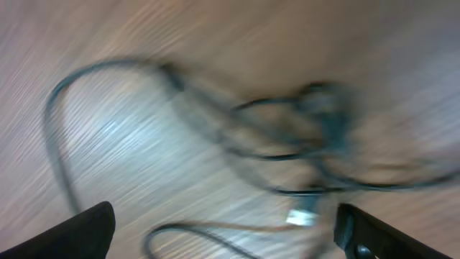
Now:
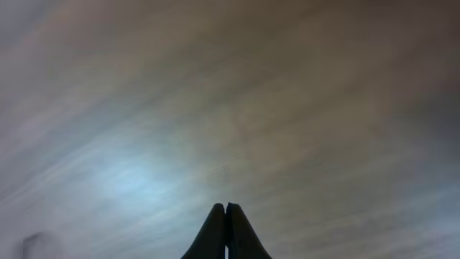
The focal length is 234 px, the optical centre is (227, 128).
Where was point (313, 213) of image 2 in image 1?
[306, 51]
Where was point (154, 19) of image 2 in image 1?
out of view
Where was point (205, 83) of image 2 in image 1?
out of view
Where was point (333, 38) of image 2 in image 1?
out of view
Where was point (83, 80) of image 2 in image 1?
out of view
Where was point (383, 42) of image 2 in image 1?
out of view
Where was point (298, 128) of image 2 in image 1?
out of view
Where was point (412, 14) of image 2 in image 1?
out of view
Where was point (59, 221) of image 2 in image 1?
out of view
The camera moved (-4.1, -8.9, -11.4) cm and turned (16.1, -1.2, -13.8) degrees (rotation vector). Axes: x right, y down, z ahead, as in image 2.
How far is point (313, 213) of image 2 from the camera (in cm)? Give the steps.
Same point in image 1: (306, 51)
Lens distortion: small
Without the rotation = (306, 51) rotated by (-16.1, 1.2, 13.8) degrees = (316, 139)
Parallax in y = 139 - 213 = -74 px
Pixels from centre = 139 - 128 = 11 px
Depth = (focal length · move down - pixels from centre · move ahead) / parallax = (234 · (-8.9) - 11 · (-11.4)) / (-74) = (-2082.6 - (-125.4)) / (-74) = -1957.2 / (-74) = 26.4 cm
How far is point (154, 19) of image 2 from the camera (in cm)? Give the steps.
Same point in image 1: out of view, so can't triangulate
Estimated depth ≈ 33.2 cm
